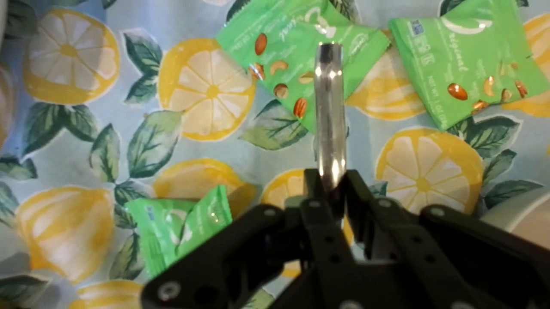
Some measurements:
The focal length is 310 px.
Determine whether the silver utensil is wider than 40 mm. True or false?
false

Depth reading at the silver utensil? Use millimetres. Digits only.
159

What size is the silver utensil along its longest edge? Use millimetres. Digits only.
75

